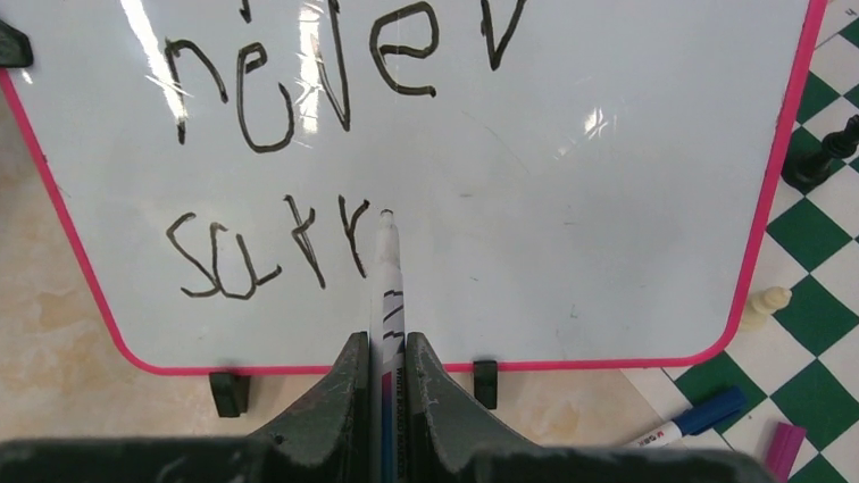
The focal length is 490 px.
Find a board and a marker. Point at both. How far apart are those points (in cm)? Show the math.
Board: at (560, 131), depth: about 21.6 cm
Marker: at (728, 402), depth: about 27.3 cm
Difference in the image plane: about 17.6 cm
Depth difference = 27.3 - 21.6 = 5.7 cm
Distance = sqrt(difference in the image plane^2 + depth difference^2) = sqrt(17.6^2 + 5.7^2) = 18.5 cm
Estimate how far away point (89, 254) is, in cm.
26.5
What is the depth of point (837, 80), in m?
0.334
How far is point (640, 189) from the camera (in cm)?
22.5
